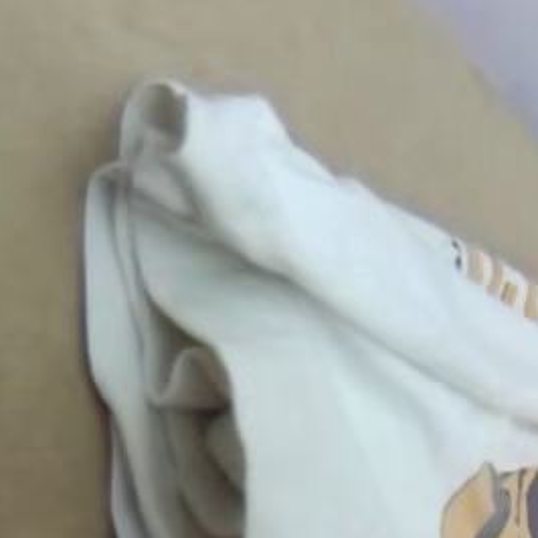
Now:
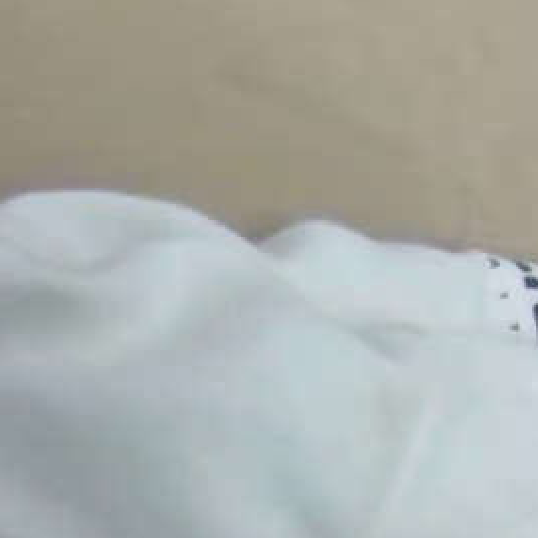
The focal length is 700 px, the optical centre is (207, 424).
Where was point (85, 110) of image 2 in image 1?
out of view
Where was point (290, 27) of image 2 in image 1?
out of view
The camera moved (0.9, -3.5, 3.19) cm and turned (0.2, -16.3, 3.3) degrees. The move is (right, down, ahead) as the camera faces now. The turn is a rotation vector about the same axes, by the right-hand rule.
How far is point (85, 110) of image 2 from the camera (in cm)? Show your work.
Match in image 1: out of view, so can't triangulate
Estimated depth ≈ 11.8 cm
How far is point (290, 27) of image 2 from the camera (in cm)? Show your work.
Match in image 1: out of view, so can't triangulate
Estimated depth ≈ 14.8 cm
